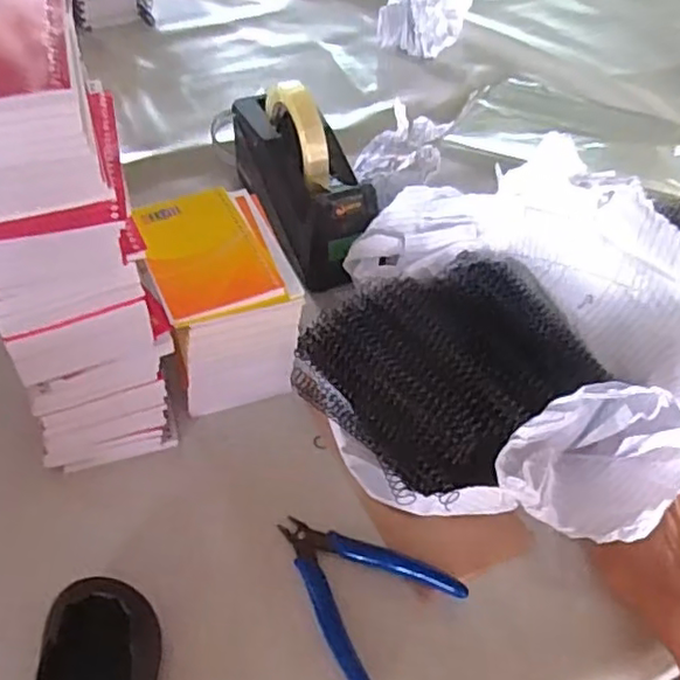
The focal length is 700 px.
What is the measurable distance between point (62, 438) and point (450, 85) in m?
0.636

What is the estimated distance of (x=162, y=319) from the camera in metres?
0.457

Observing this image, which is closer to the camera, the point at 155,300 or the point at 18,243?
the point at 18,243

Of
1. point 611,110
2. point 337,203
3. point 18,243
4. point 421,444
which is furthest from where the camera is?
point 611,110

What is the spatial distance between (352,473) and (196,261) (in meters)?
0.189

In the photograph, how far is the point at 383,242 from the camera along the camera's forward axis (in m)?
0.576

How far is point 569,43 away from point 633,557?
2.397 feet

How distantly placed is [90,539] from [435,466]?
0.236 meters

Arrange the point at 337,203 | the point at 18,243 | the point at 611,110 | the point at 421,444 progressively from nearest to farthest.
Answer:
the point at 18,243 < the point at 421,444 < the point at 337,203 < the point at 611,110

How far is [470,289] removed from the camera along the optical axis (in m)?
0.546

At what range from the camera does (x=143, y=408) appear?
0.481 m

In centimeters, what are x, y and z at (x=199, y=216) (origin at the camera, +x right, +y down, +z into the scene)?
(-10.6, -9.3, 52.8)

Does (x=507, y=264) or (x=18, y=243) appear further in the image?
(x=507, y=264)

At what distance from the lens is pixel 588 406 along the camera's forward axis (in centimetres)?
46.2

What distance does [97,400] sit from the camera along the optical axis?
0.463 m

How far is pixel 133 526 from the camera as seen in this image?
18.68 inches

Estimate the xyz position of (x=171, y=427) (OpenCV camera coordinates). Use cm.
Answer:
(-12.4, 6.4, 51.3)

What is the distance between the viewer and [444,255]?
1.850 feet

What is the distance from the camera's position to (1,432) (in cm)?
51.7

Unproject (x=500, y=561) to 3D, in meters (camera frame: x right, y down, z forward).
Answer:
(0.104, 0.143, 0.451)

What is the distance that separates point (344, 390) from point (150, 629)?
0.195m

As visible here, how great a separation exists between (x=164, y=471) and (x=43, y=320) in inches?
5.92

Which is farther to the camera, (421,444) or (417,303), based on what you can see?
(417,303)
